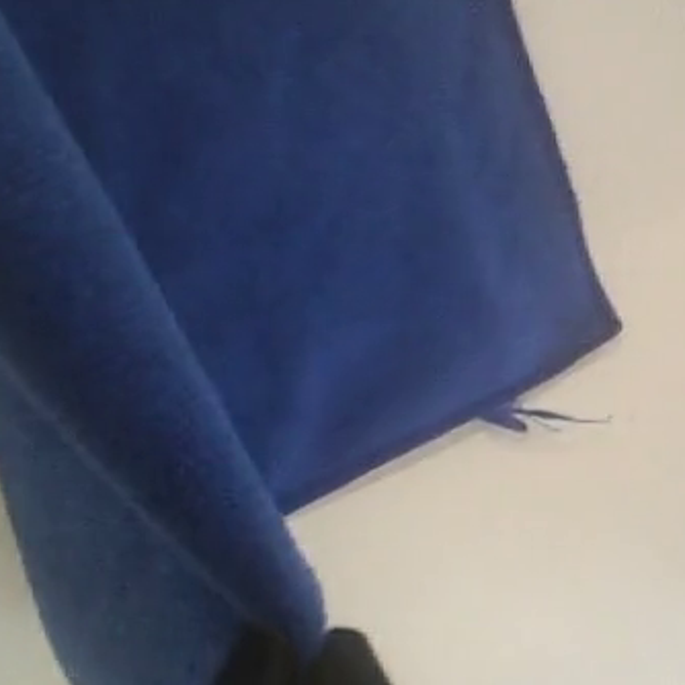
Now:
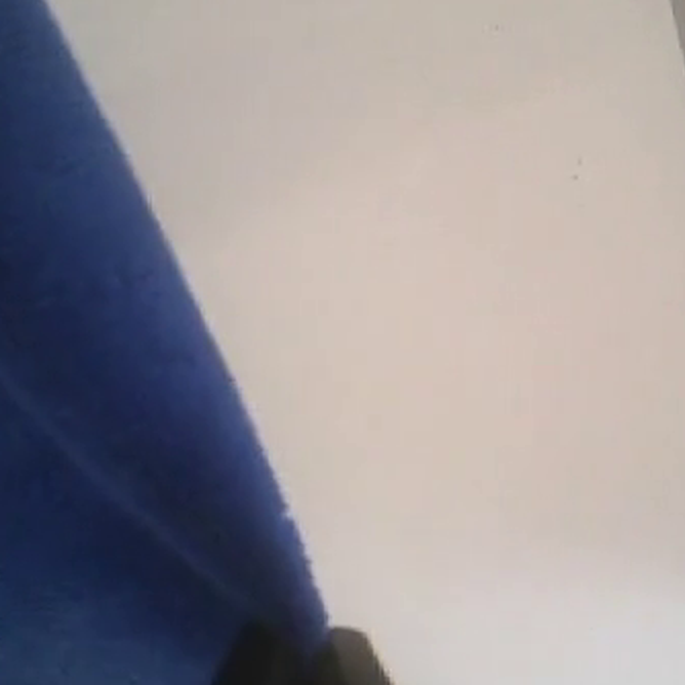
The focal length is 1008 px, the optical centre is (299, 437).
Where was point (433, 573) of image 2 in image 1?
out of view
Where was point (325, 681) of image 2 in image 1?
on the gripper
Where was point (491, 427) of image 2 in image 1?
out of view
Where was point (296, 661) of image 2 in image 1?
on the gripper
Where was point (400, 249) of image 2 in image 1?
out of view
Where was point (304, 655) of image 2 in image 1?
on the gripper
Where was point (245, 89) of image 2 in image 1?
[638, 53]
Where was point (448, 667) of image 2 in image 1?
out of view
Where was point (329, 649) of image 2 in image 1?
on the gripper
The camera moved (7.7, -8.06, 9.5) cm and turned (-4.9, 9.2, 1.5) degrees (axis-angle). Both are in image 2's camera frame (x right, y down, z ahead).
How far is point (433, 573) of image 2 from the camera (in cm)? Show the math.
Match in image 1: out of view, so can't triangulate
Depth ≈ 33.8 cm
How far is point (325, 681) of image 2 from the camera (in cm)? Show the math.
Match in image 1: it moves with the camera, so can't triangulate
Depth ≈ 10.0 cm
